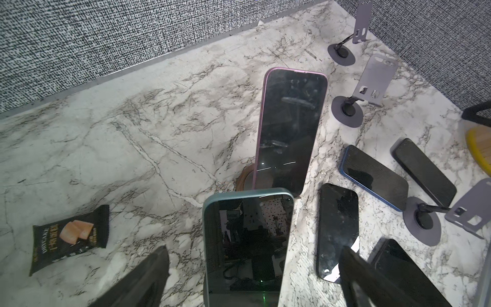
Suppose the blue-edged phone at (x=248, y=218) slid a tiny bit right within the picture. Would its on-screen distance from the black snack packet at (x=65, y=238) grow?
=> Yes.
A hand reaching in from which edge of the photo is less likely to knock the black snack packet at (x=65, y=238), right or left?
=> Right.
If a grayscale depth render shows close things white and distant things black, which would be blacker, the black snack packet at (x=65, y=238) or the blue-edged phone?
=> The black snack packet.
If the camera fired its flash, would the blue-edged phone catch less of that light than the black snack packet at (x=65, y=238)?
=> No.
